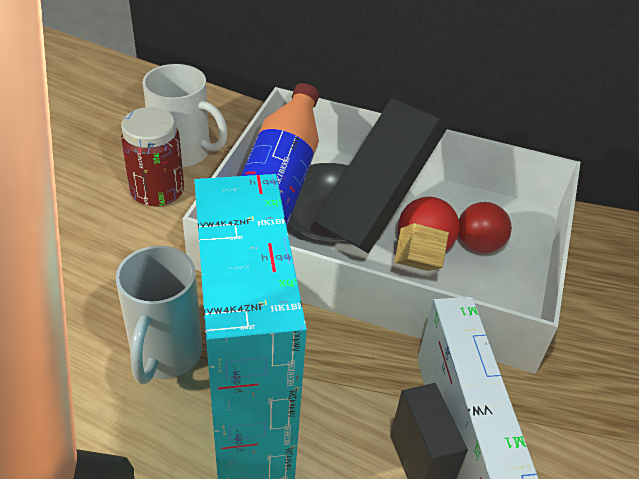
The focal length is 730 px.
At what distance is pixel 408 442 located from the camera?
2.025 ft

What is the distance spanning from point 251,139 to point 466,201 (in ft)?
0.90

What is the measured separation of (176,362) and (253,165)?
0.23m

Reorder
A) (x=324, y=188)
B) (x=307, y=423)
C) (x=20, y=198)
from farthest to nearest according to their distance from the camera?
(x=324, y=188), (x=307, y=423), (x=20, y=198)

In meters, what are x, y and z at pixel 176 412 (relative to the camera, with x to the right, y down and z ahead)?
(-0.132, 0.160, 0.669)

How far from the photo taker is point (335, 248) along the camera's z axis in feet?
2.70

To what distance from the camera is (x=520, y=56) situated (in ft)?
3.81

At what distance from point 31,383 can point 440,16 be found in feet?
3.30

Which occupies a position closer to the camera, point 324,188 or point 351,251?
point 351,251

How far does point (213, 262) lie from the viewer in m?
0.49

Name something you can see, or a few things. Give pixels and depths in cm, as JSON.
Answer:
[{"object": "box", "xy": [427, 435], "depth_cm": 58.3}, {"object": "mug", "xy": [162, 318], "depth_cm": 62.9}, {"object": "cube", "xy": [421, 246], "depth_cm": 73.4}]

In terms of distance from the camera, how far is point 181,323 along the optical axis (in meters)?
0.65

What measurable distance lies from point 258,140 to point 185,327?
0.791ft

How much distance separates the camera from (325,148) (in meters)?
0.95

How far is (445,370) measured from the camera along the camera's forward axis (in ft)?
2.08

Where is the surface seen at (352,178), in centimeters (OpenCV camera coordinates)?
(3.6, -6.6, 77.9)

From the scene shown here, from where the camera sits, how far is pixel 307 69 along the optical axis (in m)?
1.37

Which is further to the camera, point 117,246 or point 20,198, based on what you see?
point 117,246
